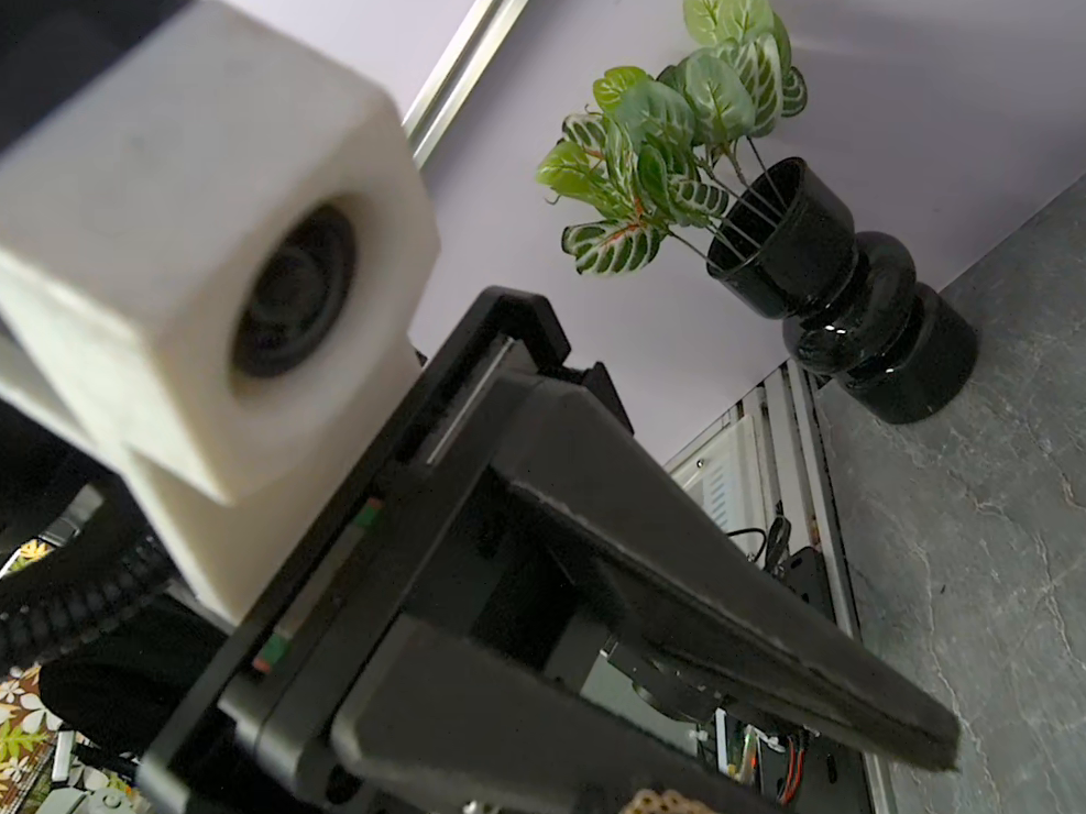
Operator: Depth estimate for the black vase, please. Tell me briefly.
Robot: 19.2 in or so.
Operator: How long is the black vase from one end to the other? Tell me briefly.
Robot: It's about 7.6 in long.
